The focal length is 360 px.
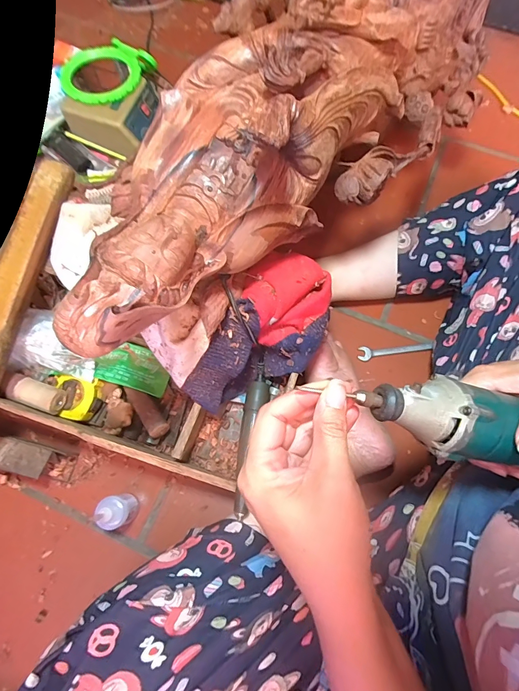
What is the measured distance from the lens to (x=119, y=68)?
59.1 centimetres

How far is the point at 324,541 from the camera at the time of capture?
0.607ft

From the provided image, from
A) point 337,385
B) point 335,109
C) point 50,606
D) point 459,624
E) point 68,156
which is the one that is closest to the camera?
point 337,385

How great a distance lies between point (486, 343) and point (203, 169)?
359mm

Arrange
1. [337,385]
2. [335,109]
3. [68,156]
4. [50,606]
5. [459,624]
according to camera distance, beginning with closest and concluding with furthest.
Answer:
[337,385]
[459,624]
[335,109]
[50,606]
[68,156]

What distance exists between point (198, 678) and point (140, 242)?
0.325 meters

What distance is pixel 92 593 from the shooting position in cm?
42.5

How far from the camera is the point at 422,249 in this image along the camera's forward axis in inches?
19.13

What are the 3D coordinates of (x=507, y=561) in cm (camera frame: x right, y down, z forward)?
(16.1, 14.0, 23.3)

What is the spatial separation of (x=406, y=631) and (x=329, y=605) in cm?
16.5

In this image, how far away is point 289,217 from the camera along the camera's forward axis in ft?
1.068

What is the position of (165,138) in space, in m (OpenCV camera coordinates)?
(-0.078, -0.171, 0.295)

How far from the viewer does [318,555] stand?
185 mm

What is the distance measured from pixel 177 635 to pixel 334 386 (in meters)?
0.243

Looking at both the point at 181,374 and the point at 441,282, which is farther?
the point at 441,282

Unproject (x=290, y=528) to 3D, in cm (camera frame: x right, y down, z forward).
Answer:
(1.7, 9.8, 19.1)

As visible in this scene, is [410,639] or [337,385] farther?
[410,639]

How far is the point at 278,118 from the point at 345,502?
0.253 meters

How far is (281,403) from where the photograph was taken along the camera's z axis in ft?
0.724

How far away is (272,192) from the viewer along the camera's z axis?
0.309 m

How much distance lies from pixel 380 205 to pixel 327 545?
0.563m

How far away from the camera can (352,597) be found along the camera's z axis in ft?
0.601

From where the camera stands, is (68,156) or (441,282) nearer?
(441,282)
